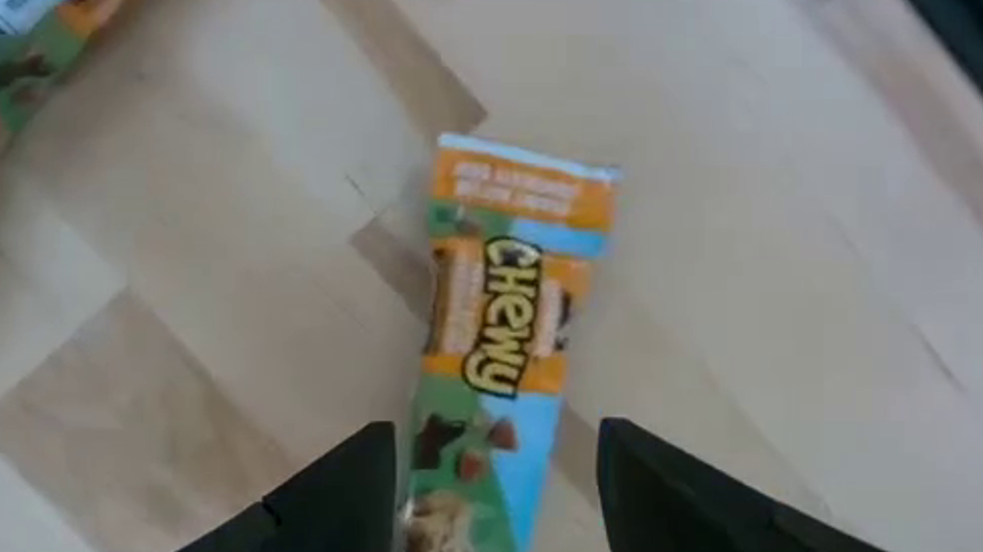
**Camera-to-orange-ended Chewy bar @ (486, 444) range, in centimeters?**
approx. 13.8 cm

